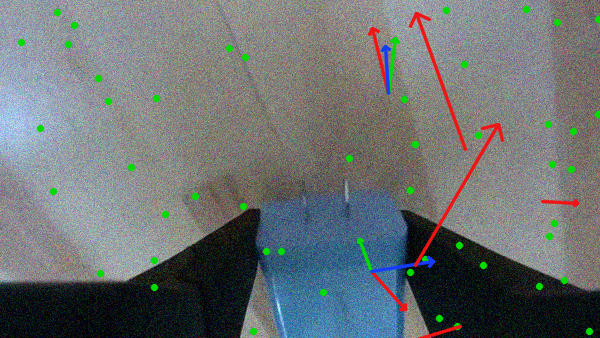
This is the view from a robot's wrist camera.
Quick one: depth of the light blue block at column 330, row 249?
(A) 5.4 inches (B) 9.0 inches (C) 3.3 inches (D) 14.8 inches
C

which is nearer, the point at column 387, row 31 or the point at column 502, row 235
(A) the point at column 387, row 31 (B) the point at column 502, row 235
A

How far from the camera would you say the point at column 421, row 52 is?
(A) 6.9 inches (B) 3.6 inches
B

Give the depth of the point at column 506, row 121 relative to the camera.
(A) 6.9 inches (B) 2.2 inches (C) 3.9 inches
C

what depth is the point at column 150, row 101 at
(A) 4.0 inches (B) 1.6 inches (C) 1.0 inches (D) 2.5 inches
A

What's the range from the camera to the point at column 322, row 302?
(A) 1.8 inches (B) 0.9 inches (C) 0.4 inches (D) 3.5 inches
D

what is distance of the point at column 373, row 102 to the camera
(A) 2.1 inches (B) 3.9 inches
B

